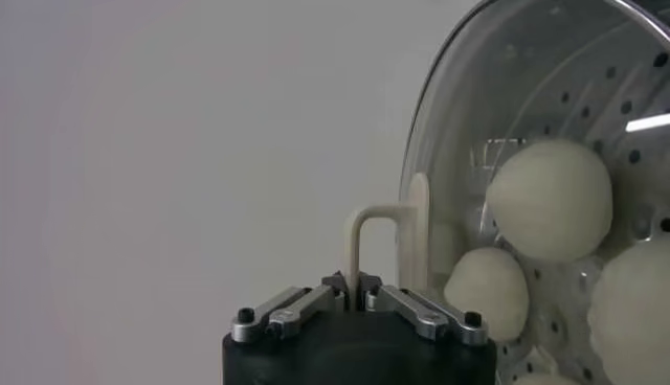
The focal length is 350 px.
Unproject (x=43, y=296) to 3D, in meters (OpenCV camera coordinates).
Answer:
(-0.398, 0.134, 0.466)

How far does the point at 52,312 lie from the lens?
46.7cm

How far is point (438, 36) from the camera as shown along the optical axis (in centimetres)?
49.9

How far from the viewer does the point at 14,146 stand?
1.521ft

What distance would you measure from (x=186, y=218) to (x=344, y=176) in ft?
0.752

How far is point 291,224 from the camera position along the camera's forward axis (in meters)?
0.488

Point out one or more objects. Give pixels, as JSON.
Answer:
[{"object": "cover", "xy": [504, 72]}]

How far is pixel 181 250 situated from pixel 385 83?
1.224 ft

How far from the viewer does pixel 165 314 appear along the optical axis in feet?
1.579

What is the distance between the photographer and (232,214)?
48.5 cm

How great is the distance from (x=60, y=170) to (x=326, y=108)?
375 millimetres

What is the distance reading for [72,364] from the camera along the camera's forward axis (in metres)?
0.471

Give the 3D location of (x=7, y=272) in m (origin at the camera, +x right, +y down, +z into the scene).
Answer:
(-0.443, 0.100, 0.464)

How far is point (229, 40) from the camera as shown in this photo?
18.92 inches

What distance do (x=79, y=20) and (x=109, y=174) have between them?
0.701ft
